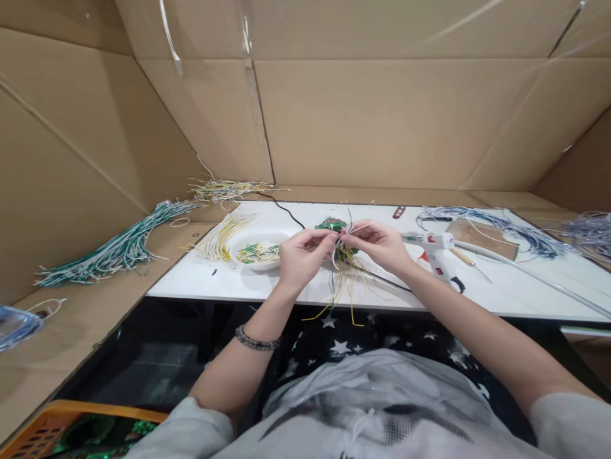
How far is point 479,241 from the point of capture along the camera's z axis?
419 mm

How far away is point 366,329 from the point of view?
15.90 inches

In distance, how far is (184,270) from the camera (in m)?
0.394

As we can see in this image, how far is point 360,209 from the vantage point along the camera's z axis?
59.7 cm

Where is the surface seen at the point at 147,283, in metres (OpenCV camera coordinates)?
(-0.270, 0.123, 0.368)

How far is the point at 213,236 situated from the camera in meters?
0.467

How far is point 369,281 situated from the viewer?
1.125 feet

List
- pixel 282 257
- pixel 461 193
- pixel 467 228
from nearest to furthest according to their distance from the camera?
pixel 282 257 < pixel 467 228 < pixel 461 193

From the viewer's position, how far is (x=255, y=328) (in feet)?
0.884

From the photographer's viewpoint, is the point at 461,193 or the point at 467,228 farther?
the point at 461,193

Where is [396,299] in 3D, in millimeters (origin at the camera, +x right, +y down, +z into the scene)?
(144, 148, 308)

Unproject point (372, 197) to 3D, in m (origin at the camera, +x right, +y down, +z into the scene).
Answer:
(0.227, -0.144, 0.659)

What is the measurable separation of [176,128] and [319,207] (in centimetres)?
55.8

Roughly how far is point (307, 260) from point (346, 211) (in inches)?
13.68

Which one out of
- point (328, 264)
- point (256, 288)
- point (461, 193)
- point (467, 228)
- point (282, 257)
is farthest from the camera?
point (461, 193)

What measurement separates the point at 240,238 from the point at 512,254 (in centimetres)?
57.8

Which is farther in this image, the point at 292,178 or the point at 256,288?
the point at 292,178

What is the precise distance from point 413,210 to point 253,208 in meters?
0.476

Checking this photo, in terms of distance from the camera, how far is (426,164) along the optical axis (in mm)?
674

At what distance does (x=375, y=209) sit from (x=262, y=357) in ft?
1.708

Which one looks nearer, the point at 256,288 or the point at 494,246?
the point at 256,288

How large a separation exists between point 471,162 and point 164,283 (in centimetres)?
94.7

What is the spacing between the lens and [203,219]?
0.552 m
